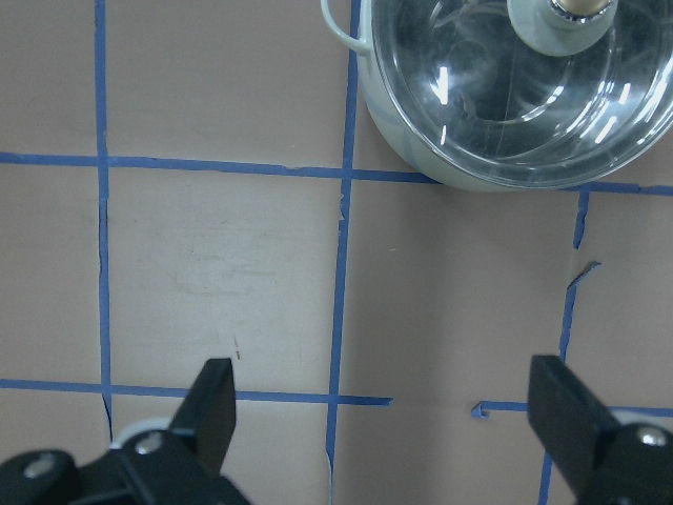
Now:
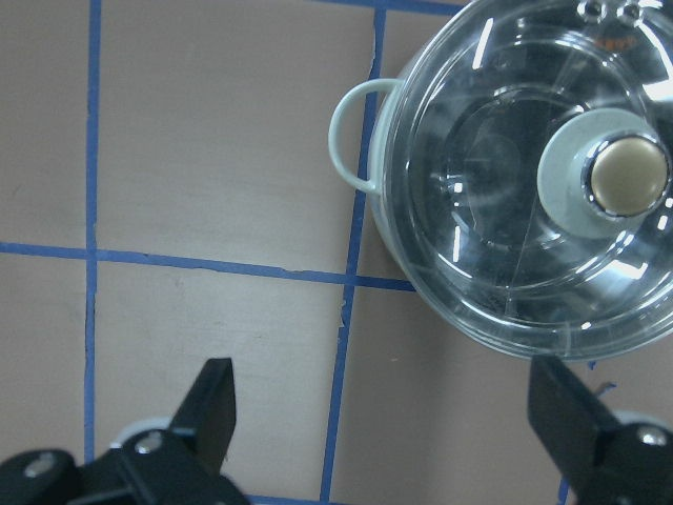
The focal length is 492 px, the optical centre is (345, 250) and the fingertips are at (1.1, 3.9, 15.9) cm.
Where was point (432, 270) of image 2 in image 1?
[423, 114]
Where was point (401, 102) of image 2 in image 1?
out of view
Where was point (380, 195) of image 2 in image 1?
[370, 50]
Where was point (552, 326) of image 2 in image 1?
[542, 164]
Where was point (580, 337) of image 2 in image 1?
[570, 169]
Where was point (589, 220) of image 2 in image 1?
[555, 36]
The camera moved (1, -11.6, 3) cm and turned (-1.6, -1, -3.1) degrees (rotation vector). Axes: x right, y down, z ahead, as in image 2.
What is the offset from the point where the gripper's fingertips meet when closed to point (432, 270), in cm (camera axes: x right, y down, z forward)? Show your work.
In image 1: (423, 114)
Lens distortion: small
Without the rotation = (423, 114) rotated by (1.6, 1, 3.1) degrees = (440, 103)
Parallax in y = 103 − 270 = -167 px
Pixels from centre = 103 − 250 = -147 px
Depth = (focal length × move down − pixels from centre × move ahead) / parallax = (492 × (-11.6) − (-147) × 3) / (-167) = (-5707.2 − (-441)) / (-167) = -5266.2 / (-167) = 31.5 cm
Right of the camera = (x − centre x) × depth / focal length = (432 − 345) × 31.5 / 492 = 5.6 cm
Down from the camera = (y − centre y) × depth / focal length = (270 − 250) × 31.5 / 492 = 1.3 cm
From the fingertips = (right, down, depth) − fingertips = (5.6, 1.3, 31.5) − (1.1, 3.9, 15.9) = (4.5, -2.6, 15.6) cm
Would closing now pinch that exact spot? no
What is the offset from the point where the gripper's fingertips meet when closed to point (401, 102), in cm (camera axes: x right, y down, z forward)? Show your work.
In image 1: out of view, so can't triangulate
Estimated depth ≈ 29.4 cm
Right of the camera = (x − centre x) × depth / focal length = (401 − 345) × 29.4 / 492 = 3.3 cm
Down from the camera = (y − centre y) × depth / focal length = (102 − 250) × 29.4 / 492 = -8.8 cm
From the fingertips = (right, down, depth) − fingertips = (3.3, -8.8, 29.4) − (1.1, 3.9, 15.9) = (2.2, -12.7, 13.5) cm
Would closing now pinch that exact spot? no
